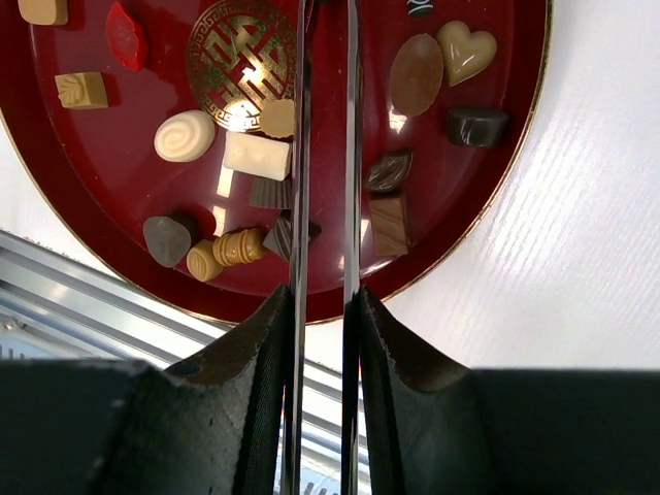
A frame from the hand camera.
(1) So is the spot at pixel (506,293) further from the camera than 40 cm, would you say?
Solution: No
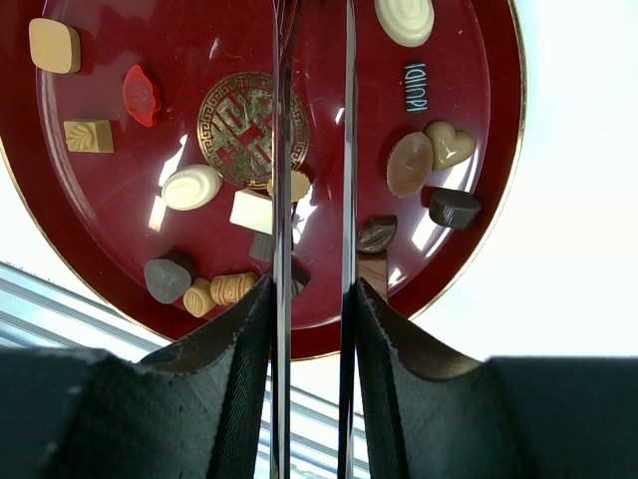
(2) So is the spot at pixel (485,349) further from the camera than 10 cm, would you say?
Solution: Yes
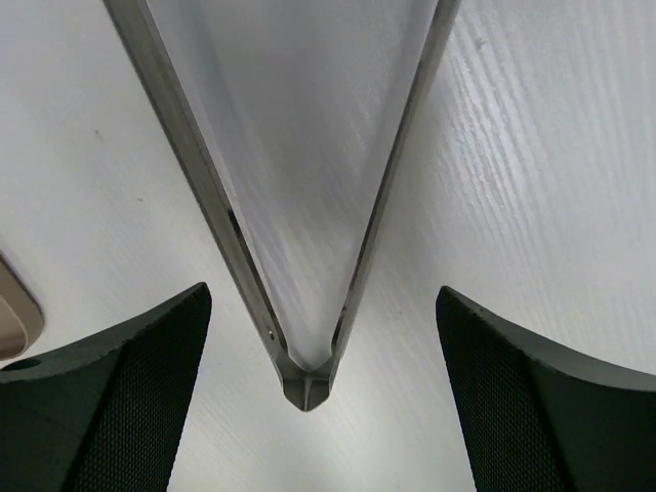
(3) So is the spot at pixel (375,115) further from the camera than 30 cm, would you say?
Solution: No
